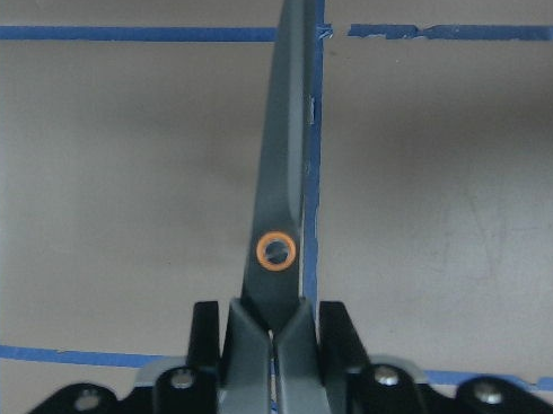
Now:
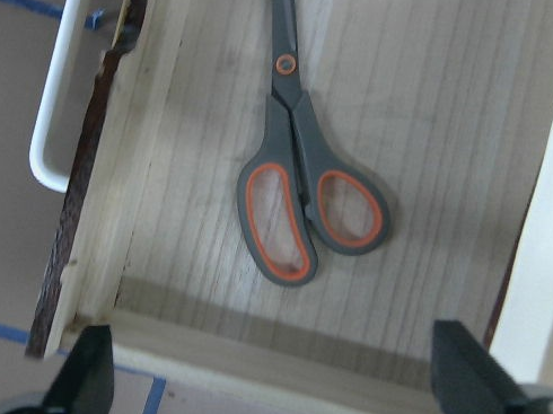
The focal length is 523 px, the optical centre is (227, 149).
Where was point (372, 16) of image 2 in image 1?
out of view
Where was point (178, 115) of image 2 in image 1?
out of view
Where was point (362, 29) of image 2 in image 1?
out of view
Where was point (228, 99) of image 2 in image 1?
out of view
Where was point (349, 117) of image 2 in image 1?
out of view
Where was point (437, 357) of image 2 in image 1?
on the gripper
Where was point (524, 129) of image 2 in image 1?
out of view
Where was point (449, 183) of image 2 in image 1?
out of view
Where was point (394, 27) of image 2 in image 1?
out of view
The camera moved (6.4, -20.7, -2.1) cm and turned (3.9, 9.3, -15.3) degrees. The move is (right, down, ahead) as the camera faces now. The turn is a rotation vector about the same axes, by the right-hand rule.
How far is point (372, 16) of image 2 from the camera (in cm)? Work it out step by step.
In image 1: out of view, so can't triangulate
Depth by eye ≈ 29.5 cm
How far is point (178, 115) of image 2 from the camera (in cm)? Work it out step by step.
In image 1: out of view, so can't triangulate
Depth by eye ≈ 29.4 cm
